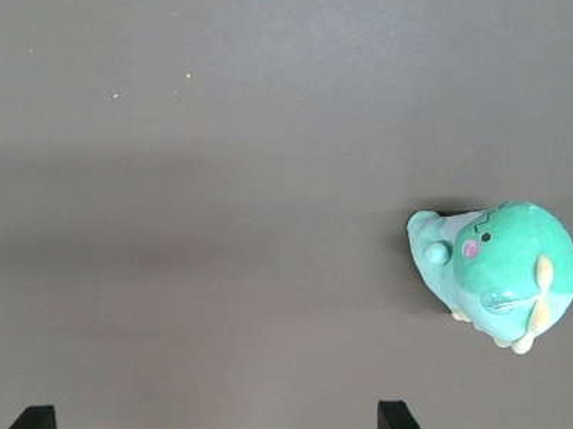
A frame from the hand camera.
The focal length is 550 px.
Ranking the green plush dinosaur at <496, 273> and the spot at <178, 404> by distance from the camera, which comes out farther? the spot at <178, 404>
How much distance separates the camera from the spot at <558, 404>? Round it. 70 centimeters
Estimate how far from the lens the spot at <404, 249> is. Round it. 63 centimeters
